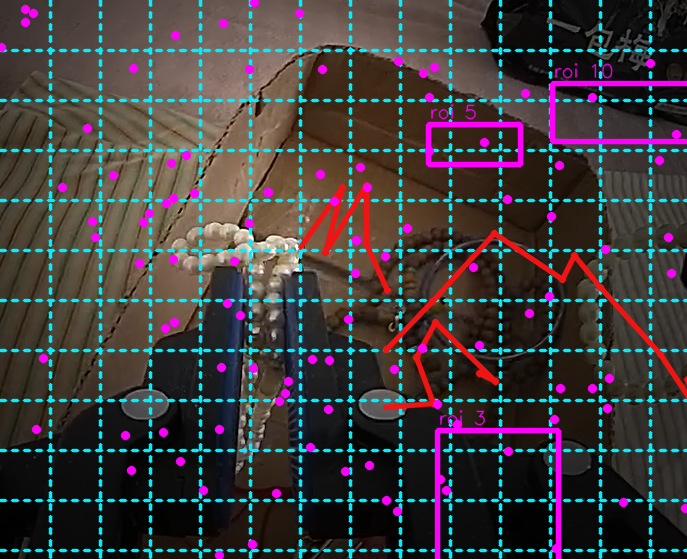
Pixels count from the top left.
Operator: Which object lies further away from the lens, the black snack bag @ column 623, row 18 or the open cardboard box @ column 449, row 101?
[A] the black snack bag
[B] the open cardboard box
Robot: A
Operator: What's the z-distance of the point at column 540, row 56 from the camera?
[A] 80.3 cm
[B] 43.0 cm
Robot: B
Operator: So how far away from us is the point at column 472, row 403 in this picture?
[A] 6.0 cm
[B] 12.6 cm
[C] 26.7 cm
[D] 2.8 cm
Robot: C
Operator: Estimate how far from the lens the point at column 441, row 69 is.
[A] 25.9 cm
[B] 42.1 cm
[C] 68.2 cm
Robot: B
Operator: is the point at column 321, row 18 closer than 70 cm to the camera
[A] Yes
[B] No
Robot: A
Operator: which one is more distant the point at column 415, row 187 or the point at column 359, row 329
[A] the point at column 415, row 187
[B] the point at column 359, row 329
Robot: A
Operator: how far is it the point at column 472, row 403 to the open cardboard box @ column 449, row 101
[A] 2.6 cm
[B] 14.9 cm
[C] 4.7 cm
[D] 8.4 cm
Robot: B
